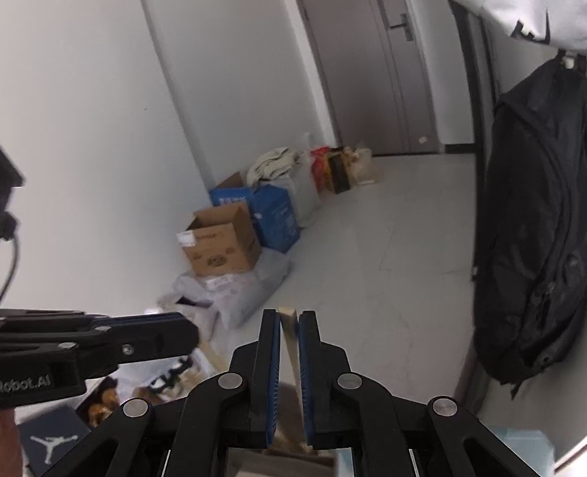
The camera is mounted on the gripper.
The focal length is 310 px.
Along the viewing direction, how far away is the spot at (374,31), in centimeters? 182.4 cm.
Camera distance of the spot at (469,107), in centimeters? 181.3 cm.
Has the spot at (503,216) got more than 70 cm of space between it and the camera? No.
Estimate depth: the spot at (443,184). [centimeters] 166.9 cm.
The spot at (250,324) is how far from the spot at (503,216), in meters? 0.957 m.
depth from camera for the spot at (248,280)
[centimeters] 116.0 cm.
